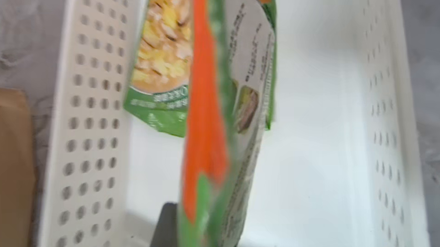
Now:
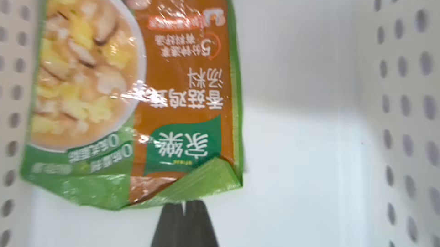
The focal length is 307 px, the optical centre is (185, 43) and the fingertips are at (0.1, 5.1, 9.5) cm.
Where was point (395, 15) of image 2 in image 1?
out of view
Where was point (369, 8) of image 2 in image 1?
out of view
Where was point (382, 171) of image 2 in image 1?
[368, 82]
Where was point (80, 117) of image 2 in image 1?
[163, 73]
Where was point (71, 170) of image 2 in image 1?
[155, 106]
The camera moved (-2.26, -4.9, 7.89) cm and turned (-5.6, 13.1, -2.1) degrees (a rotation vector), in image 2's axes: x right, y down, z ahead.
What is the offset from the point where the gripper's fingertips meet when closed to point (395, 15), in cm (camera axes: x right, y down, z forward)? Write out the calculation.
Same point in image 1: out of view, so can't triangulate
Estimated depth ≈ 13.3 cm
Right of the camera = (x - centre x) × depth / focal length = (395 - 185) × 13.3 / 307 = 9.1 cm
Down from the camera = (y - centre y) × depth / focal length = (15 - 43) × 13.3 / 307 = -1.2 cm
From the fingertips = (right, down, depth) - fingertips = (9.1, -1.2, 13.3) - (0.1, 5.1, 9.5) = (9.0, -6.3, 3.8) cm
Between the fingers? no
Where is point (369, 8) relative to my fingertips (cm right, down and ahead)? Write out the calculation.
Same point in image 1: out of view, so can't triangulate
Estimated depth ≈ 15.6 cm
Right of the camera = (x - centre x) × depth / focal length = (369 - 185) × 15.6 / 307 = 9.3 cm
Down from the camera = (y - centre y) × depth / focal length = (8 - 43) × 15.6 / 307 = -1.8 cm
From the fingertips = (right, down, depth) - fingertips = (9.3, -1.8, 15.6) - (0.1, 5.1, 9.5) = (9.2, -6.9, 6.1) cm
Between the fingers? no
